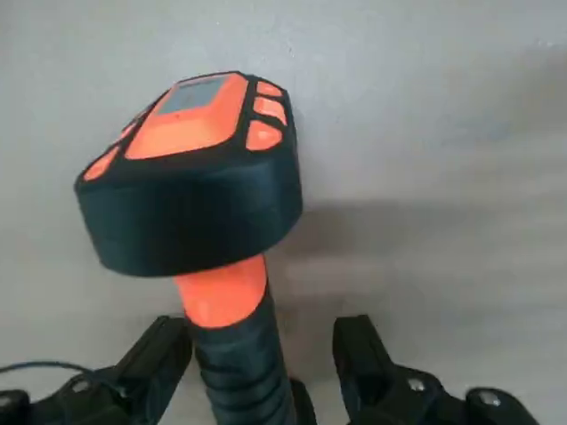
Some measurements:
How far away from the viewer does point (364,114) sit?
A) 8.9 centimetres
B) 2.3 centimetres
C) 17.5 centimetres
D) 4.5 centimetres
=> C) 17.5 centimetres
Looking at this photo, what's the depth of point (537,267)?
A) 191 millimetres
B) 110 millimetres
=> A) 191 millimetres
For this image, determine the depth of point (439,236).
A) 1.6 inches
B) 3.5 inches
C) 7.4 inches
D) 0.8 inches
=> C) 7.4 inches
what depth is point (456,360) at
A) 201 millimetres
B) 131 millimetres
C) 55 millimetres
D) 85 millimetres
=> A) 201 millimetres
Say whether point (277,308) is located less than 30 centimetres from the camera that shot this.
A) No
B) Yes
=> B) Yes
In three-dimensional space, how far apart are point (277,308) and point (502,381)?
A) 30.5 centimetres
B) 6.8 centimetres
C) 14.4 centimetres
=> C) 14.4 centimetres
